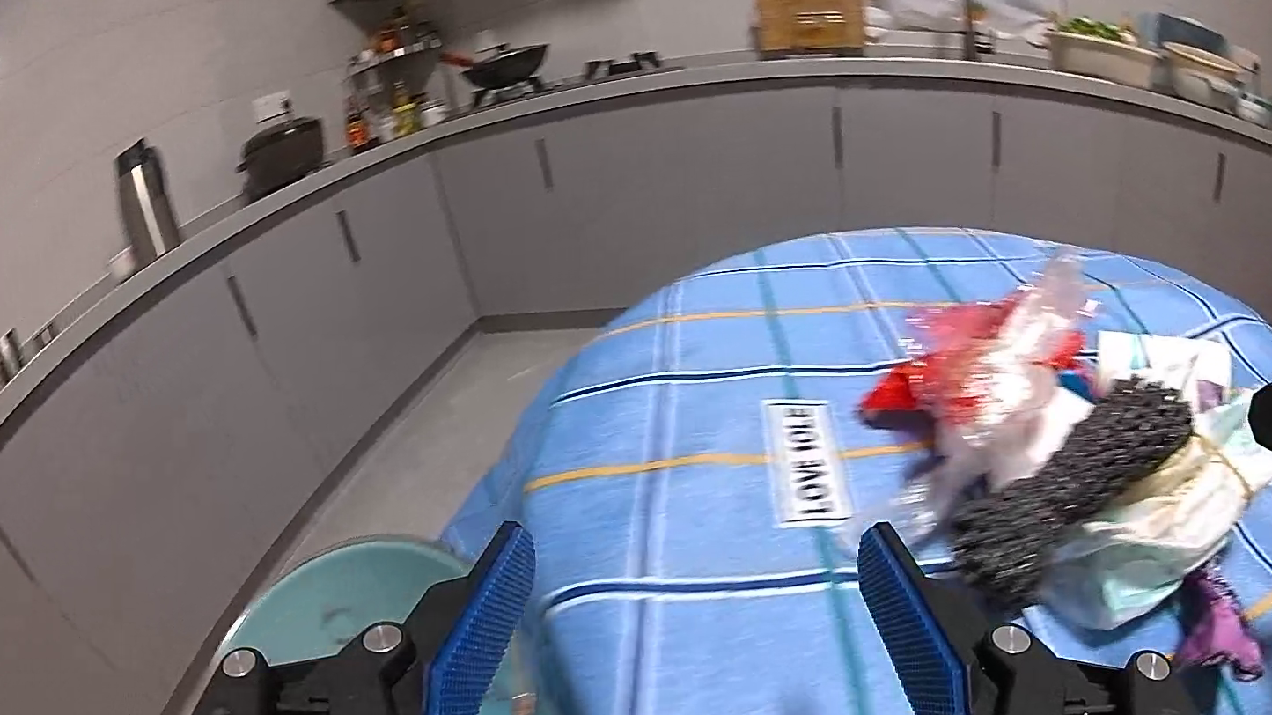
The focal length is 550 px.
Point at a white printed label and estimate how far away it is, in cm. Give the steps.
Position in the image: (813, 461)
Endpoints: (771, 466), (839, 457)
Span in pixels = sqrt((839 - 771)^2 + (466 - 457)^2) = 69 px
True span ≈ 3.6 cm
Depth = focal length * true span / span in pixels = 550 * 3.6 / 69 = 28.7 cm
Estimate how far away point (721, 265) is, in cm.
49.6
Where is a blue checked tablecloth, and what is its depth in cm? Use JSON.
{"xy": [712, 501], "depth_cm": 25.7}
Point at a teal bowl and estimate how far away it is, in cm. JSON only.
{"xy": [342, 607], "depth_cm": 28.5}
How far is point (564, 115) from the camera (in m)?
1.367
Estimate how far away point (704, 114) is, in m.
1.304
